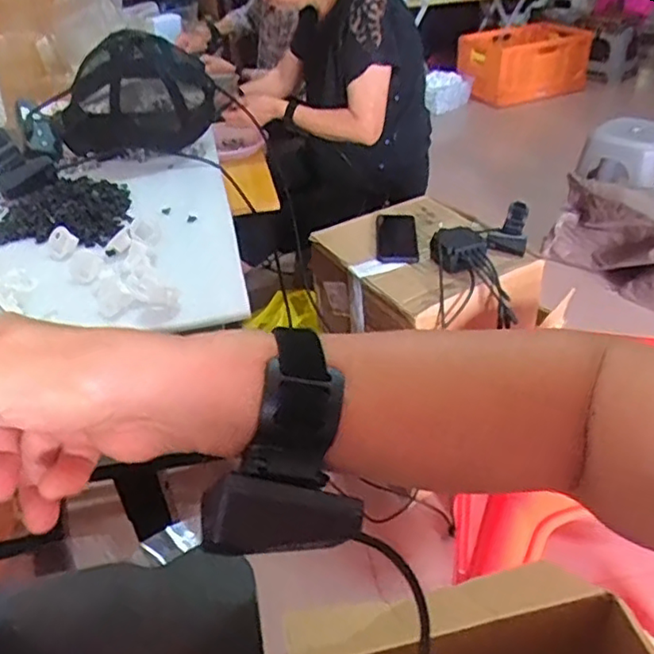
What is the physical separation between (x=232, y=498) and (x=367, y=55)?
1235mm

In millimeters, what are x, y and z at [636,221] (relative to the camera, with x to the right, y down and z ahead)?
(999, -340, 2052)

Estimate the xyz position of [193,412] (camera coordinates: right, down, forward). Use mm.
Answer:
(-57, 36, 271)

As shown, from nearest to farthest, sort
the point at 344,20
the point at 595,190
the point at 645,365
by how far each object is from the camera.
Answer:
the point at 645,365
the point at 344,20
the point at 595,190

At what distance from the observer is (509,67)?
2.60 m

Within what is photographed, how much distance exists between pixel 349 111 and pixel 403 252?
382mm

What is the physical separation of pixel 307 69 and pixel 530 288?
789 millimetres

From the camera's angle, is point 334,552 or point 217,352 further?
point 334,552

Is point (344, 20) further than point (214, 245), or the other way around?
point (344, 20)

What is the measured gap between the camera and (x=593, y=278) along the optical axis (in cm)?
201.7

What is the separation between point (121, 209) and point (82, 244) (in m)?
0.09

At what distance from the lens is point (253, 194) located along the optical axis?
1452 millimetres

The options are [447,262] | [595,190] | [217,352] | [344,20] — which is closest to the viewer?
[217,352]

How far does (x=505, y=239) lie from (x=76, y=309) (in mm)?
834

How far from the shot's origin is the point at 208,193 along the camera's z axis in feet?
2.44

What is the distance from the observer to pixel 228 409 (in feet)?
0.90

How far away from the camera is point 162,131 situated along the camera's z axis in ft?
2.82

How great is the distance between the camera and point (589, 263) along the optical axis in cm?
209.4

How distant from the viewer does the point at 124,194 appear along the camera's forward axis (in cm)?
75.5

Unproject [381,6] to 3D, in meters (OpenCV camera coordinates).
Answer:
(0.108, -0.638, 1.265)

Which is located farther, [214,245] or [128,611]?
[214,245]

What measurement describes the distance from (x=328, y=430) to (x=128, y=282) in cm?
35.7

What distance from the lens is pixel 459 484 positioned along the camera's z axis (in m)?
0.33
